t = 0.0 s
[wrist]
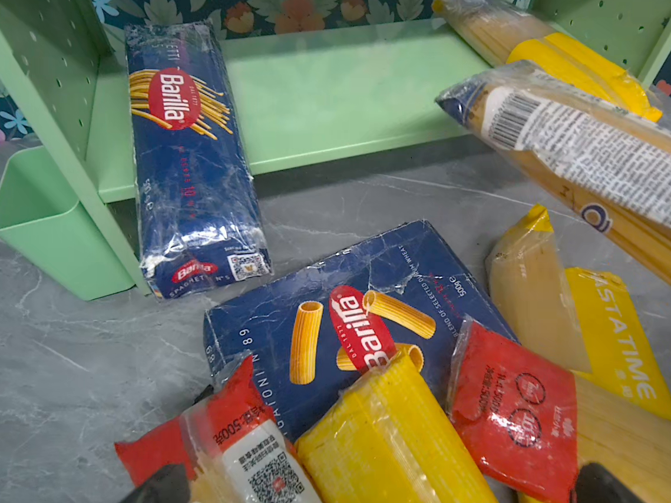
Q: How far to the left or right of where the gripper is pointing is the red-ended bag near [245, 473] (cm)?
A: 7.1 centimetres to the left
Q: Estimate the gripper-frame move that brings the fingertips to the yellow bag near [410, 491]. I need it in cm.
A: 1.7 centimetres to the right; 11.7 centimetres down; 8.1 centimetres forward
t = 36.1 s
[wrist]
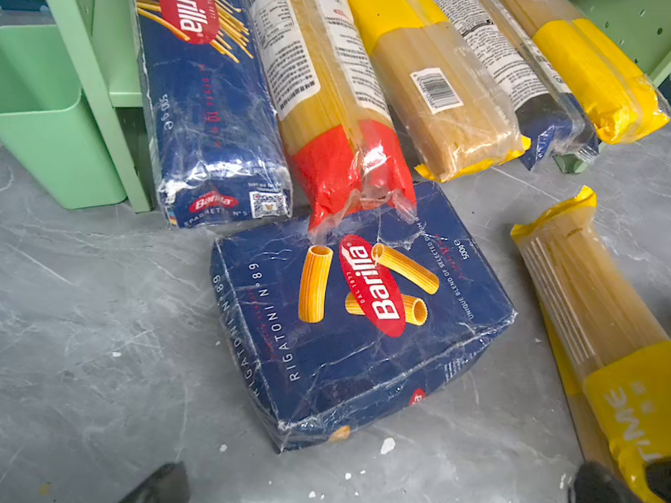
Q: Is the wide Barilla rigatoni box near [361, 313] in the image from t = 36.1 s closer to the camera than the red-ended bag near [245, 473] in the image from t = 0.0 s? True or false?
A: false
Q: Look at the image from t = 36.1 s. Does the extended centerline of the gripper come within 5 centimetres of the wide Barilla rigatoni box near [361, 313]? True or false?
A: false
